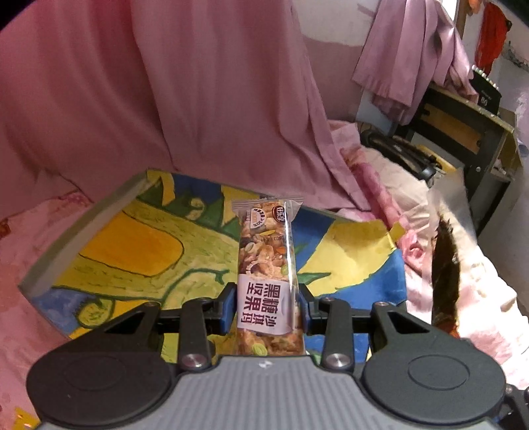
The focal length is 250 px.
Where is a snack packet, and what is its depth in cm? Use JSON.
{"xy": [268, 318], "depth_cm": 11.8}
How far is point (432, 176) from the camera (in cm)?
42.1
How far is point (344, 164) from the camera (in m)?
0.424
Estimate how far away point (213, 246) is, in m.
0.276
